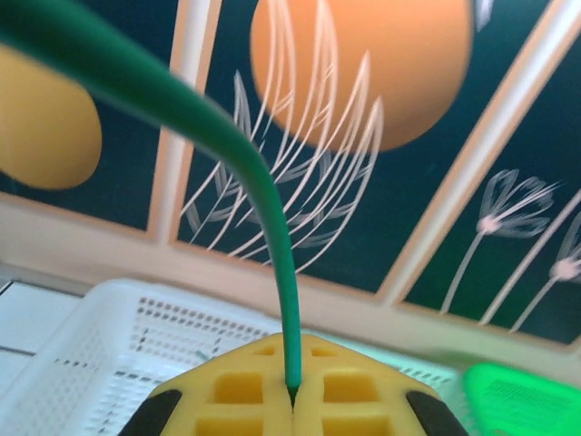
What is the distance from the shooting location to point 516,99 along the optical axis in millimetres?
394

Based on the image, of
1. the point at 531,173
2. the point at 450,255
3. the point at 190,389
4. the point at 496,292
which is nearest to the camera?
the point at 190,389

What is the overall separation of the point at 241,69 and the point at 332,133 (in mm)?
125

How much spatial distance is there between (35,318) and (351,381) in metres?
0.538

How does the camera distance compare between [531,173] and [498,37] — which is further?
[531,173]

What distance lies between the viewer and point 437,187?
1.484 feet

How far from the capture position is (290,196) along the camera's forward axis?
46.6cm

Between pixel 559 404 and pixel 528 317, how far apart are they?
0.127 m

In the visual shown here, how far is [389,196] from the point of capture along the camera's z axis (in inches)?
18.14

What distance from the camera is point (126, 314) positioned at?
437mm

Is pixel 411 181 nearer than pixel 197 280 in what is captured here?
Yes

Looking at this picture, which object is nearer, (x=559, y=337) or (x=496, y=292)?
(x=496, y=292)

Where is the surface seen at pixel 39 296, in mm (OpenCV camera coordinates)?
(-350, 107, 499)

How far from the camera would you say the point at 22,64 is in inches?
15.47

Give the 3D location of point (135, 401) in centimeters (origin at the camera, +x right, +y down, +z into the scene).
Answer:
(-18.0, 21.4, 41.8)

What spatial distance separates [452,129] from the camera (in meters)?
0.413

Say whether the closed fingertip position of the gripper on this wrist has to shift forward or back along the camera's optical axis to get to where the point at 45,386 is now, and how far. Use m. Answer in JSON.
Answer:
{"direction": "forward", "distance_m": 0.243}

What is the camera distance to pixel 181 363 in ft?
1.525

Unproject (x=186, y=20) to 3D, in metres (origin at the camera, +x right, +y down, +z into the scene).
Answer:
(-0.105, -0.205, 0.366)

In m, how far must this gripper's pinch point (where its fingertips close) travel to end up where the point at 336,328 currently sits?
0.516

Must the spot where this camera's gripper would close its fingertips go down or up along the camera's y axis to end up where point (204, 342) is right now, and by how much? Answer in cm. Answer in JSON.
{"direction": "down", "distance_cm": 12.3}

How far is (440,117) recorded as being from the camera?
0.407m

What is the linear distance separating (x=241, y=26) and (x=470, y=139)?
28.6 cm

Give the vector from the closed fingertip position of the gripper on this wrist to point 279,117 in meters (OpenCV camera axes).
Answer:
(-0.013, -0.152, 0.320)

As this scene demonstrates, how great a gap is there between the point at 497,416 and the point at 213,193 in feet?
1.756

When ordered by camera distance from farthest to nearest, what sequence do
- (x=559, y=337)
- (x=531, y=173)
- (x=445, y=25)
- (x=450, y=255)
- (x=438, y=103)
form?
(x=559, y=337) → (x=450, y=255) → (x=531, y=173) → (x=438, y=103) → (x=445, y=25)

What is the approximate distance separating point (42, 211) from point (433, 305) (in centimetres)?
58.7
